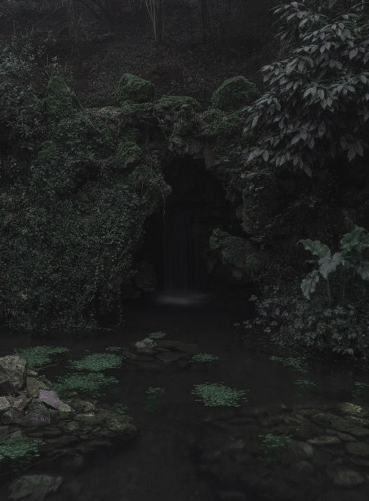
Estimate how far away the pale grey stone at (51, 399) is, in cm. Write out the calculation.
Opposite edges: (38, 392), (62, 404)
Real size ≈ 33.8 cm
Size in pixels = √((62 - 38)² + (404 - 392)²) = 27 px
Focal length ≈ 390 px
Distance = focal length · real size / size in pixels = 390 · 33.8 / 27 = 488.2 cm
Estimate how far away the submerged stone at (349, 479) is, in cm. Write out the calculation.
Opposite edges: (333, 478), (364, 478)
Real size ≈ 29.6 cm
Size in pixels = 364 - 333 = 31 px
Distance = focal length · real size / size in pixels = 390 · 29.6 / 31 = 372.4 cm
